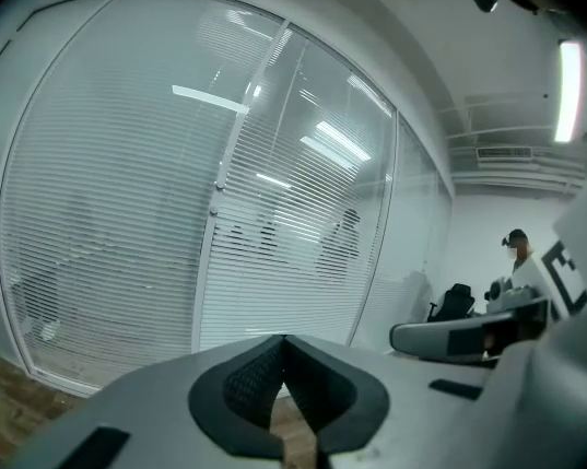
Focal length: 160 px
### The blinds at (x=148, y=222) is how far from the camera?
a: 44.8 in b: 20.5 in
b

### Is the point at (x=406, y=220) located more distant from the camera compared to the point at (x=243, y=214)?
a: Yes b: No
a

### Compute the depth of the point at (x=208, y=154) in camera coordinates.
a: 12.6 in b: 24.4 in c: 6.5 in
b

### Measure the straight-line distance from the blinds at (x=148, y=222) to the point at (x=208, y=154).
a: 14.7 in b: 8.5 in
a

